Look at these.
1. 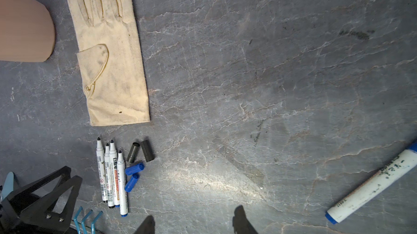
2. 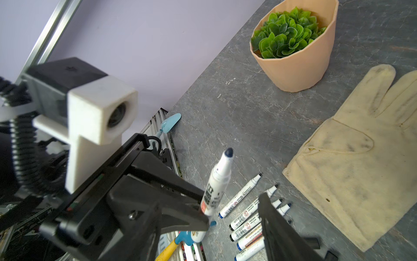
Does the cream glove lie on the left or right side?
Right
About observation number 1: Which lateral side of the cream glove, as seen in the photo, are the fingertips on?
Right
